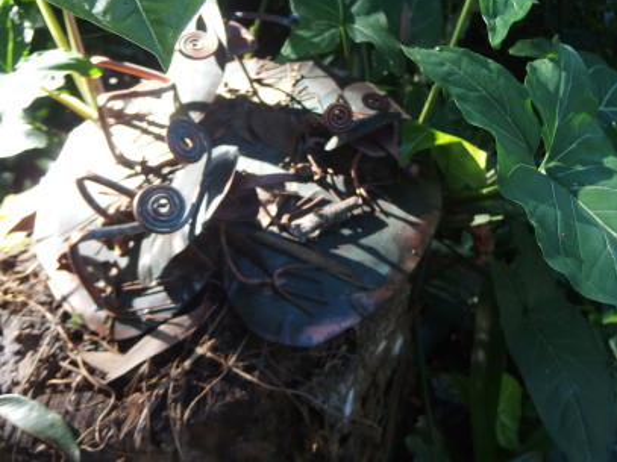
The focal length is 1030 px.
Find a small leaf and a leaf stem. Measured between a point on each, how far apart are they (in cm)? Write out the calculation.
Small leaf: pixel (446, 156), depth ≈ 77.1 cm
Leaf stem: pixel (452, 43), depth ≈ 80.1 cm
Gap in the image plane ≈ 9.0 cm
Depth gap = 80.1 − 77.1 = 3.0 cm
Total distance = √(gap in the image plane² + depth gap²) = √(9.0² + 3.0²) = 9.5 cm
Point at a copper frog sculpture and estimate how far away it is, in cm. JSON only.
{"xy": [234, 197], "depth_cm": 68.9}
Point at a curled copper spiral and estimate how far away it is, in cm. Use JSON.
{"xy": [159, 208], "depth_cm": 65.5}
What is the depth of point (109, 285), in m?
0.68
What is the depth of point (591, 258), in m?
0.63
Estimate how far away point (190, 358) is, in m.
0.67
